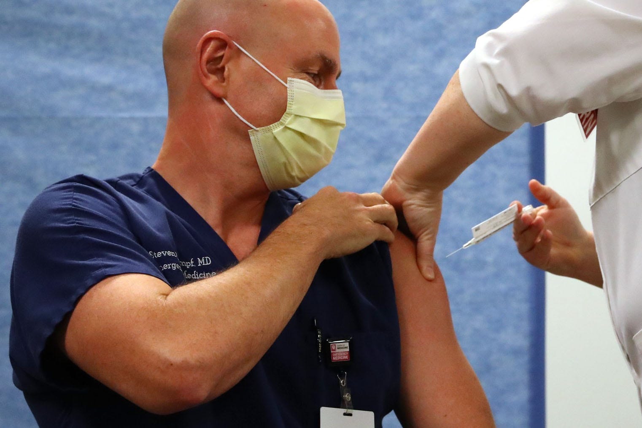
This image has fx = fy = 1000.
camera range to the badge reel at column 346, row 409 (inches):
41.8
depth reading for the pleated face mask at column 297, row 133 (inches):
45.3
viewer distance to the mask ear loop at column 259, row 63 (inches):
45.1
the spot at column 266, row 272 z-depth (inches):
38.0
the id badge at column 346, row 420 camera depth (inches):
41.6
depth reading for the spot at column 309, row 348 (inches):
42.5
the spot at column 86, row 320 z distance from camera (inches):
35.7
